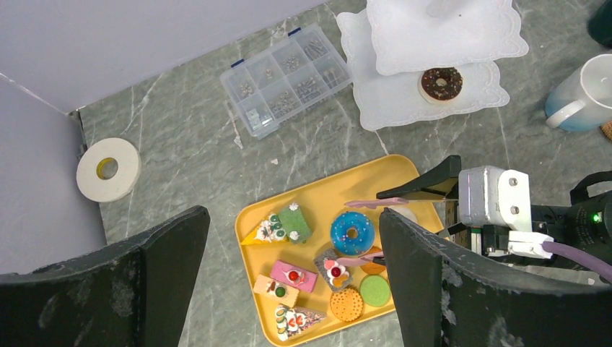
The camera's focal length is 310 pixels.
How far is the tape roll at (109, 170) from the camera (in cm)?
59.1
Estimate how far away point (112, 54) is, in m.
0.551
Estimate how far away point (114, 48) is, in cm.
54.3
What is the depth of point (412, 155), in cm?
52.0
